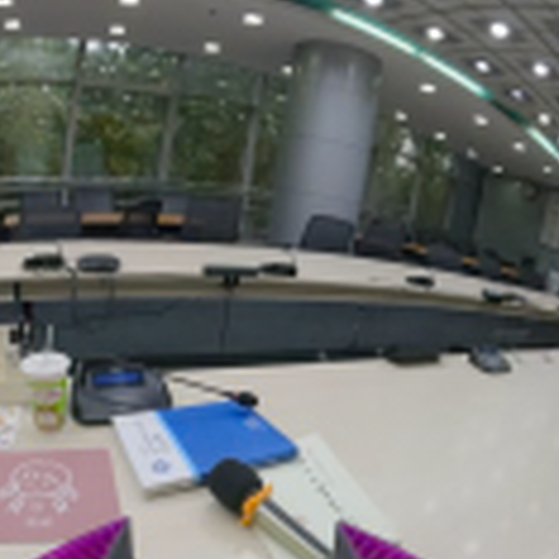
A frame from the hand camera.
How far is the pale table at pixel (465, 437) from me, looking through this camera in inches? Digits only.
36.0

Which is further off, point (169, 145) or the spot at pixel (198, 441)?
point (169, 145)

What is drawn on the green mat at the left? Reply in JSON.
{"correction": "the mat at the left is pink, not green", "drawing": "a pale cartoon-like figure"}

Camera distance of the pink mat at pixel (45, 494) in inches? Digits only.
19.5

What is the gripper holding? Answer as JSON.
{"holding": null}

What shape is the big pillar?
A round cylinder

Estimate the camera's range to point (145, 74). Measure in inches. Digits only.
192.3

